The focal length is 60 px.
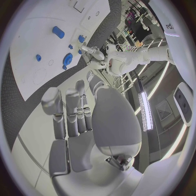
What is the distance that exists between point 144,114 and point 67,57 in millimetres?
769

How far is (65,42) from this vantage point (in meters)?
0.161

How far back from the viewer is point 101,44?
51.9cm

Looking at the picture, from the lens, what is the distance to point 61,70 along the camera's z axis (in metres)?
0.269

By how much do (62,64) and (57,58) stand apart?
0.068 m

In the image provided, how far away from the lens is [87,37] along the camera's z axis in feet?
0.772

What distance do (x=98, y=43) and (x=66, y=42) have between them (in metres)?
0.413

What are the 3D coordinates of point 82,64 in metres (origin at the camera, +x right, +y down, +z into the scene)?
(-0.145, -0.289, 0.549)

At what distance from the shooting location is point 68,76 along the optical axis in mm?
443

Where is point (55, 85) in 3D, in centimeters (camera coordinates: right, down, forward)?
(-28.6, -7.2, 32.7)

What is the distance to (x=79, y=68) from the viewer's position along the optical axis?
53.3 cm

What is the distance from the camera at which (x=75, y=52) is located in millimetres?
268

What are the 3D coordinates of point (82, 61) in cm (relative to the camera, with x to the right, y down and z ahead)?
(-12.6, -28.8, 48.5)

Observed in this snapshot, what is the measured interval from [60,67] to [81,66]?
34.8cm

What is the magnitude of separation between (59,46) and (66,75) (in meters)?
0.261

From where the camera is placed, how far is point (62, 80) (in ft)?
1.260

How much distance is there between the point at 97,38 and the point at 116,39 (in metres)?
0.436

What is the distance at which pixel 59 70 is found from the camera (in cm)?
25.0
